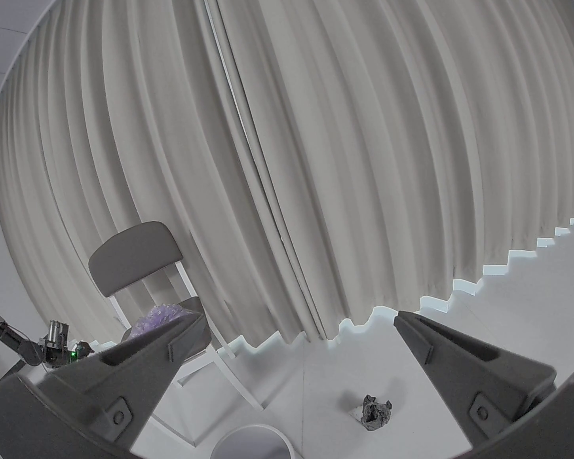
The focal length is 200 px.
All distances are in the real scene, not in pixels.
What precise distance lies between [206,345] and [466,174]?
112.7 centimetres

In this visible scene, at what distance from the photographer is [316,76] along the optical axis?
2.033 ft

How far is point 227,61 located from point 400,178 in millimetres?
761

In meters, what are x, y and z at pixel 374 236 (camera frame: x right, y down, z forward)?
(0.359, 0.031, 0.799)

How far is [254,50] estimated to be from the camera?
0.602m

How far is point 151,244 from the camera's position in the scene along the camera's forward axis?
76.5cm

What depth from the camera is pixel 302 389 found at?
0.717 meters

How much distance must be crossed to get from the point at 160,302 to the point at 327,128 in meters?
1.171

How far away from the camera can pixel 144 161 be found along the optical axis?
2.652ft

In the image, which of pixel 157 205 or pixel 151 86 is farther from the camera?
pixel 157 205

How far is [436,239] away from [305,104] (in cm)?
74.9

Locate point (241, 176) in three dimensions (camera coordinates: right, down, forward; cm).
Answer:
(-18.4, -21.2, 79.7)

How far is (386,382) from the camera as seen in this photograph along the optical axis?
0.610 m

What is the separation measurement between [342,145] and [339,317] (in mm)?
782

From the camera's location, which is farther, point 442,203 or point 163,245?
point 163,245

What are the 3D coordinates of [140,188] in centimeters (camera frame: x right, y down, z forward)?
(-67.3, -17.5, 81.2)

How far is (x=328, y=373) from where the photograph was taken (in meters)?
0.751

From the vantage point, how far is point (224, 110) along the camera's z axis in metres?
0.651

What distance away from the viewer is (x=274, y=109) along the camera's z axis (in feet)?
2.215

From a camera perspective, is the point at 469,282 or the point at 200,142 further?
the point at 469,282

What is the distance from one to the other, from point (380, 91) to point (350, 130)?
18.2 centimetres
